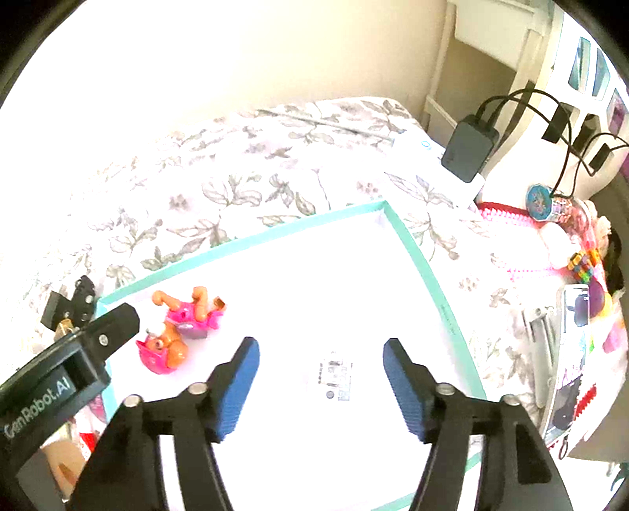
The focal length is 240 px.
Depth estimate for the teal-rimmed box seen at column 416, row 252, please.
Roughly 0.180 m.
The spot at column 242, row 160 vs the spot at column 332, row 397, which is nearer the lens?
The spot at column 332, row 397.
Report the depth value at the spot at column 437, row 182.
Roughly 0.236 m.
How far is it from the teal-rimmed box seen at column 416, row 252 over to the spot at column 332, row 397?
Roughly 0.125 m.
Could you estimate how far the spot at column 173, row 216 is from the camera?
Roughly 0.230 m.
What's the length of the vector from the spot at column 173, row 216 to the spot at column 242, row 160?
Roughly 0.107 m.
